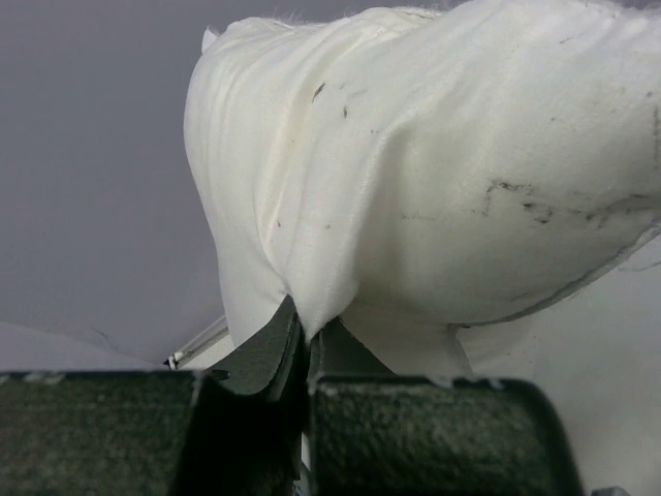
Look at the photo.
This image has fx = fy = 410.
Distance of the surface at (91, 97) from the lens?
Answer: 41.7cm
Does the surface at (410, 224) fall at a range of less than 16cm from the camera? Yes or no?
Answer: yes
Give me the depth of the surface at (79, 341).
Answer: 68.0cm
